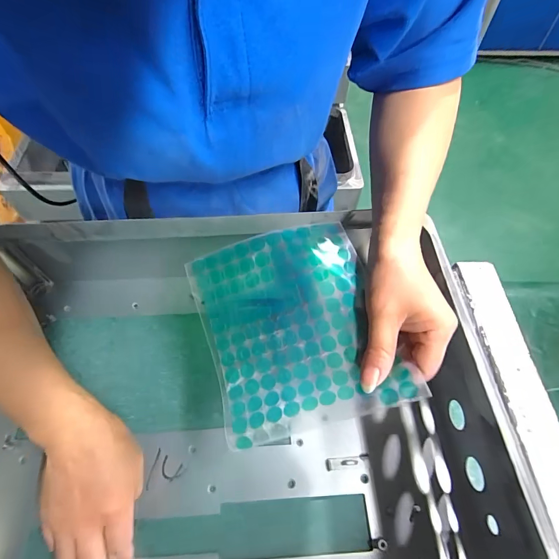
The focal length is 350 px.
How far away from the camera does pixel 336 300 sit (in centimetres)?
26.4

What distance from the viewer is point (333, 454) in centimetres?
33.8

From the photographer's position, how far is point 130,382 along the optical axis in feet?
1.246

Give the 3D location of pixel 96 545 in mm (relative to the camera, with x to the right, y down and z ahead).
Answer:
(-134, 194, 259)

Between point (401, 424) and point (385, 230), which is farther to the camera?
point (401, 424)

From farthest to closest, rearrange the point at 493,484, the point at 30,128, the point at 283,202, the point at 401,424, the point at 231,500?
the point at 283,202, the point at 401,424, the point at 231,500, the point at 493,484, the point at 30,128

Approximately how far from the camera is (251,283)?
27.7 centimetres

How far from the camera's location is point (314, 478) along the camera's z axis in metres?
0.329

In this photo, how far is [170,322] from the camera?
41.1 centimetres

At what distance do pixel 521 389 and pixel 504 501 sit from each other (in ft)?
0.490

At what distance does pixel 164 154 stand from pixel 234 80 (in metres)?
0.066

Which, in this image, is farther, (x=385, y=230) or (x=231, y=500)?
(x=231, y=500)

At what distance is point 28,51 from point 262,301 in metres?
0.201

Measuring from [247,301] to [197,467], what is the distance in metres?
0.177

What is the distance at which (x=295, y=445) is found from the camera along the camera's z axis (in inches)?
13.53

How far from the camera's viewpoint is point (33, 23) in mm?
176

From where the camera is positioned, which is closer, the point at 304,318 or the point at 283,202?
the point at 304,318

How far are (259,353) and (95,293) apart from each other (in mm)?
262

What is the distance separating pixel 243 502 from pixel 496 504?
20.9cm

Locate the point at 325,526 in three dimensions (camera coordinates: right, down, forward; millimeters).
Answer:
(40, 216, 310)

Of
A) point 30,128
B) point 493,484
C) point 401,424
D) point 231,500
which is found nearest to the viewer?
point 30,128

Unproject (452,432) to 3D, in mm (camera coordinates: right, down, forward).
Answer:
(163, 145, 334)

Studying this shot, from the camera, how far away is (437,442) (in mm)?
345
